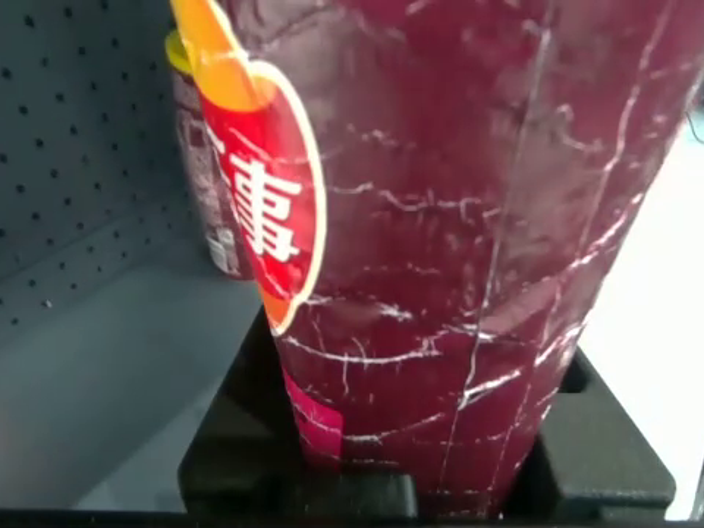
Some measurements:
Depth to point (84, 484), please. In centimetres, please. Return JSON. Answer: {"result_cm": 28.8}
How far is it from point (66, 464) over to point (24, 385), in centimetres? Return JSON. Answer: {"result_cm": 7.4}
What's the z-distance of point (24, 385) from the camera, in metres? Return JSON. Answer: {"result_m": 0.332}
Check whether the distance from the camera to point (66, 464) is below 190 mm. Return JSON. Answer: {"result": false}
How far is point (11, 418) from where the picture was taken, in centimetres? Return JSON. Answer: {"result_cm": 31.4}
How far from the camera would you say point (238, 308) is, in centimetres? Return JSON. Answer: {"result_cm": 40.6}
